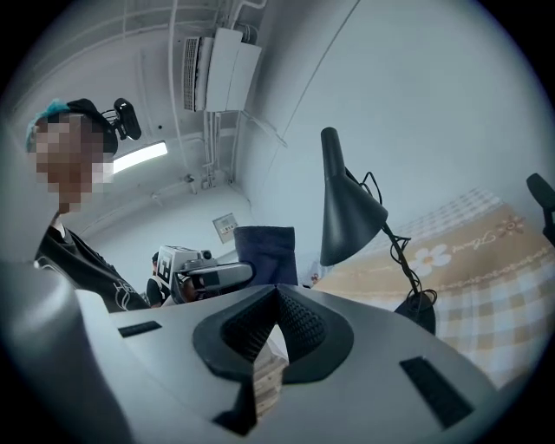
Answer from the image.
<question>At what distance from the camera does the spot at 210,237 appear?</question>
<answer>2.58 m.</answer>
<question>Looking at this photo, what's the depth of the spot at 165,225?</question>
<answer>2.30 m.</answer>
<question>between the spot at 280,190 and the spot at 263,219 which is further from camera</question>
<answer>The spot at 263,219.</answer>
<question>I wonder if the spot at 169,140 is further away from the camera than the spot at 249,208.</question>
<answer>No.</answer>
